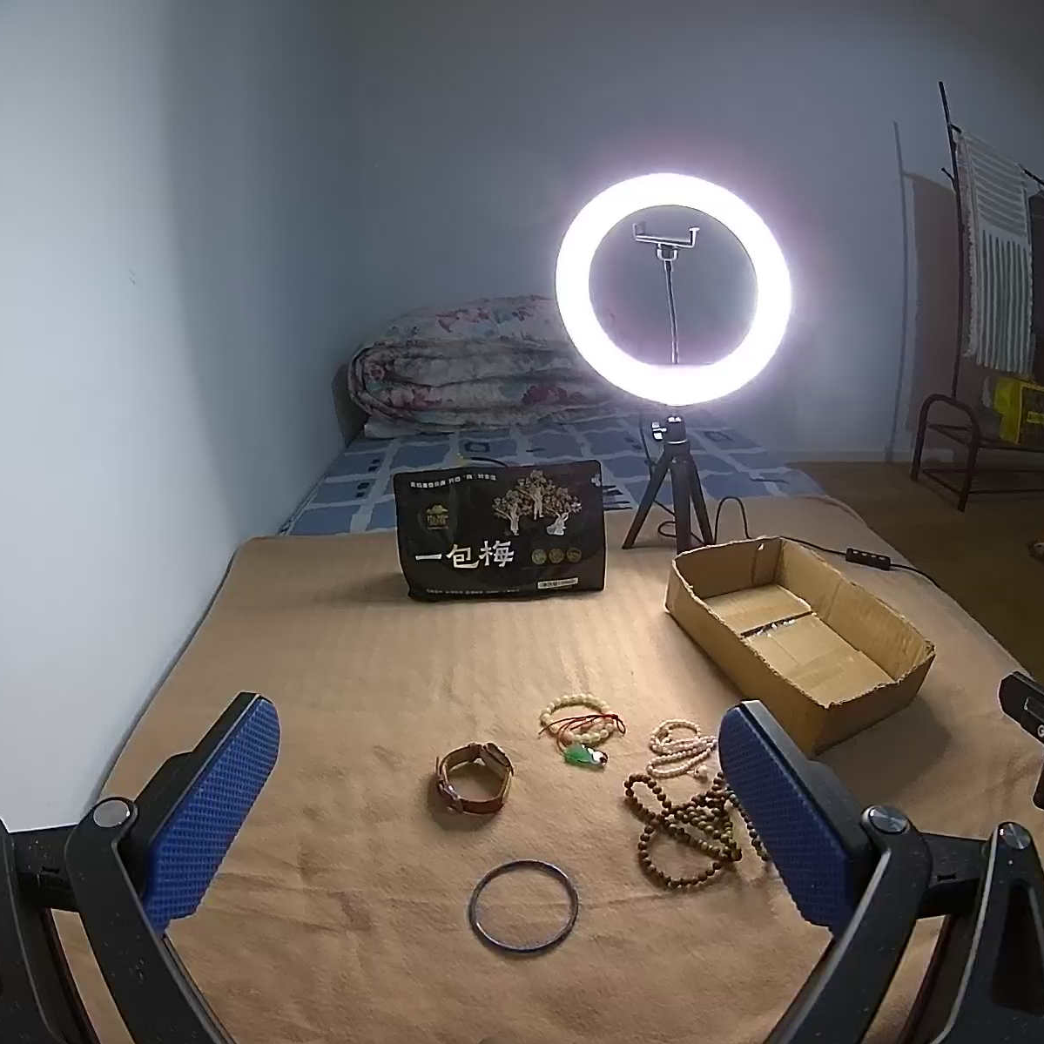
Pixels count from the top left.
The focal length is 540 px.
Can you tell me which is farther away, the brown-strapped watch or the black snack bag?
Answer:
the black snack bag
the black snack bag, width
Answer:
15.0cm
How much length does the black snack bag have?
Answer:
23.9cm
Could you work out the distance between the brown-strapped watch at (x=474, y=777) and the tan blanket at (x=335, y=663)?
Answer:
21.3cm
